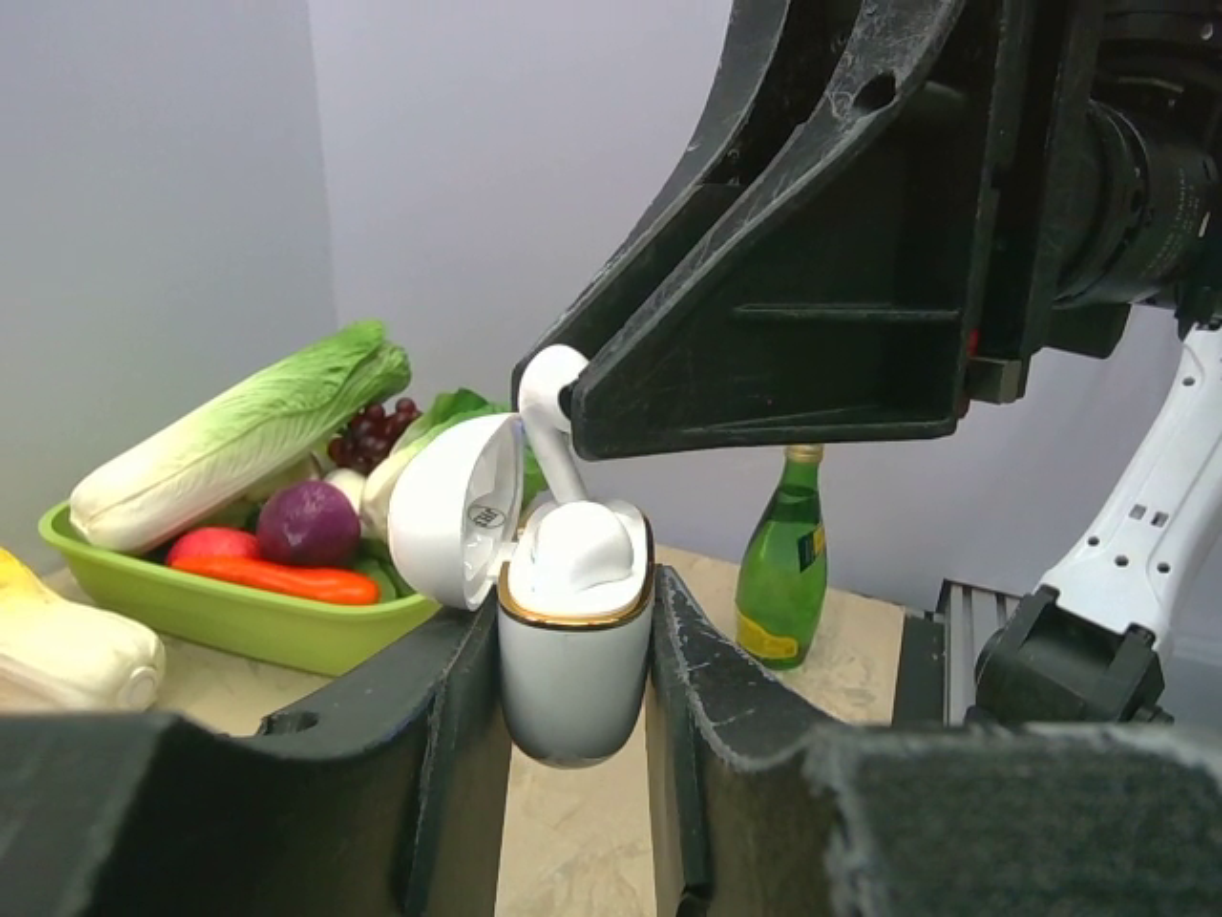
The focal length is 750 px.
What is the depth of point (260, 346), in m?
0.804
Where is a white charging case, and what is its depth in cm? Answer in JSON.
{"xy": [569, 581], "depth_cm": 10.4}
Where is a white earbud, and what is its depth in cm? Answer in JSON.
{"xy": [558, 363], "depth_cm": 13.3}
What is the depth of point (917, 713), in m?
0.558
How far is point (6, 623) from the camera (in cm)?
45.7
